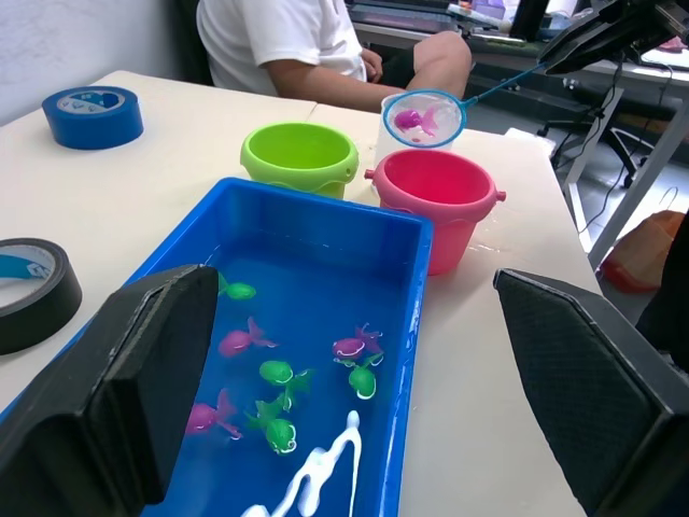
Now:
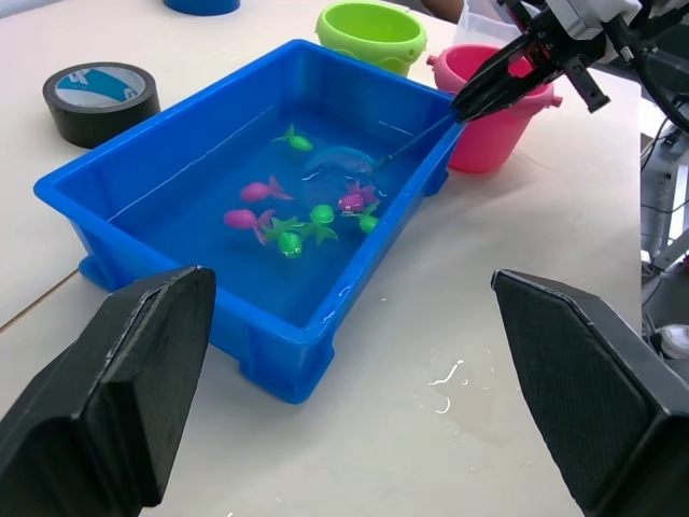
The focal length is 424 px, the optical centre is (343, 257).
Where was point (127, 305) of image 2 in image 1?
on the gripper
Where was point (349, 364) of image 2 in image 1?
out of view
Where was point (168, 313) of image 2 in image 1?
on the gripper
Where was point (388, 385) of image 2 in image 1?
out of view
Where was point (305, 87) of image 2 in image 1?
[243, 224]
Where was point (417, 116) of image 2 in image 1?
[372, 238]
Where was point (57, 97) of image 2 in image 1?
out of view
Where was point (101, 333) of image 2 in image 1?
on the gripper
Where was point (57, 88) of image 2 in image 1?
out of view
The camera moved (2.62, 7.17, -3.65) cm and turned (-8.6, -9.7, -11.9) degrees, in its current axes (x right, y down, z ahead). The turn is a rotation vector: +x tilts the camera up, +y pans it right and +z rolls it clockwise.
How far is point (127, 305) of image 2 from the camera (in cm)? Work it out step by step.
Same point in image 1: it moves with the camera, so can't triangulate
Depth by eye ≈ 7.0 cm
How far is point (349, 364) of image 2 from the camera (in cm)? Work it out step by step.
Same point in image 1: out of view, so can't triangulate
Depth by eye ≈ 27.6 cm
